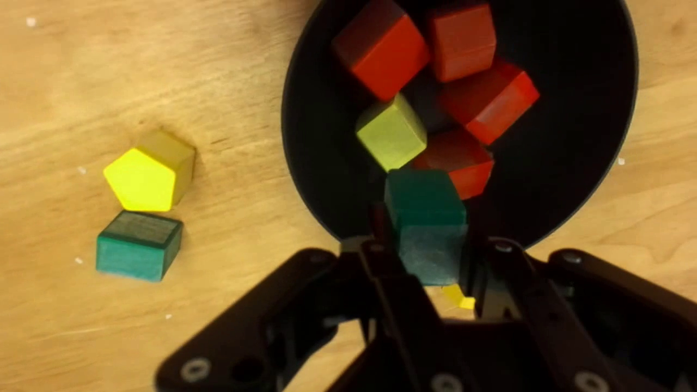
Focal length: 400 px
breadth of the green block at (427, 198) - 26 mm.
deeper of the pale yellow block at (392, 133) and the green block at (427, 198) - The pale yellow block.
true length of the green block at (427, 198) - 49 mm.
